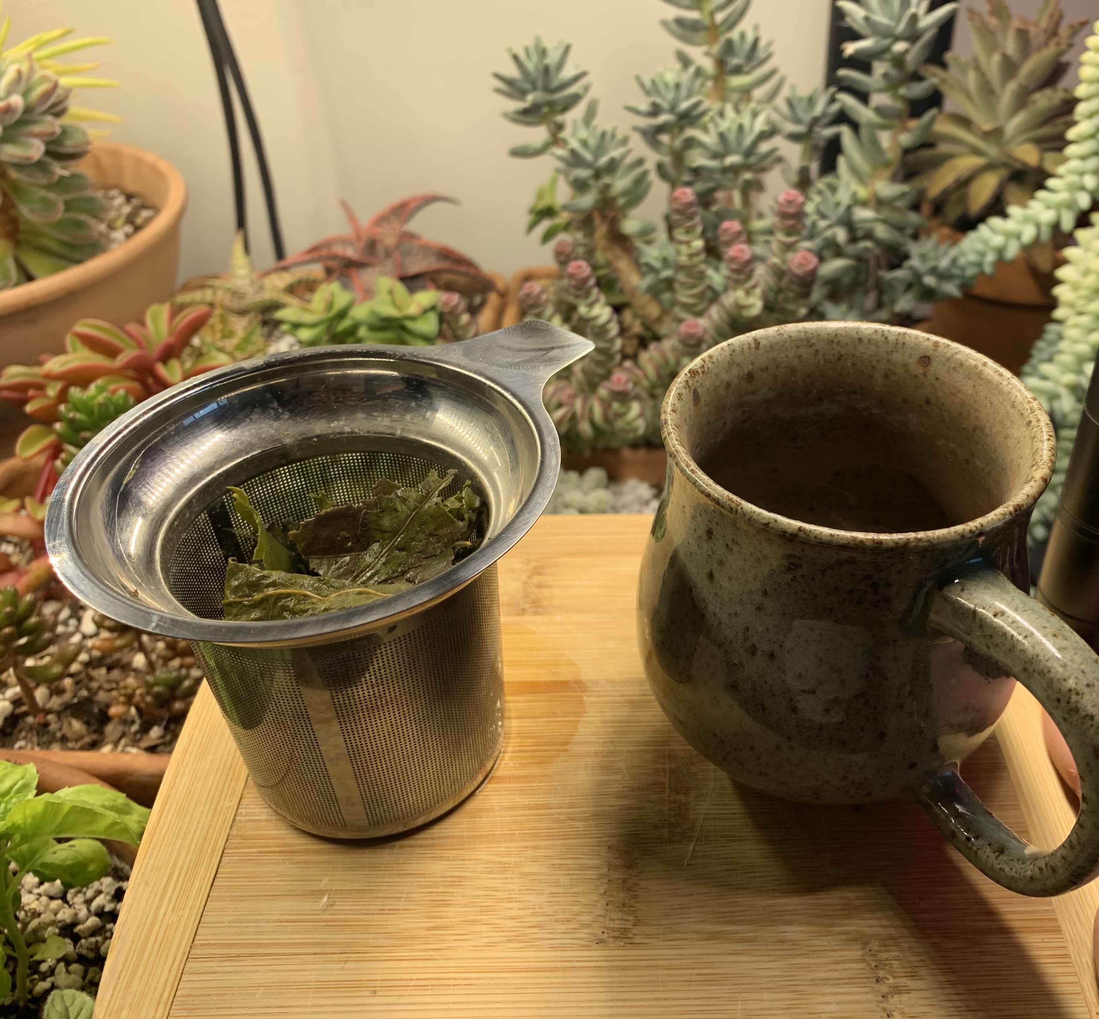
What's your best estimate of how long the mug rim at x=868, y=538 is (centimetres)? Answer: 7.1 cm.
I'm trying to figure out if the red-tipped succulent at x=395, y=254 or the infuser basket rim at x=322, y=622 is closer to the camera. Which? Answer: The infuser basket rim.
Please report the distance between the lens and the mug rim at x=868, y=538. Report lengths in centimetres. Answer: 25.3 cm.
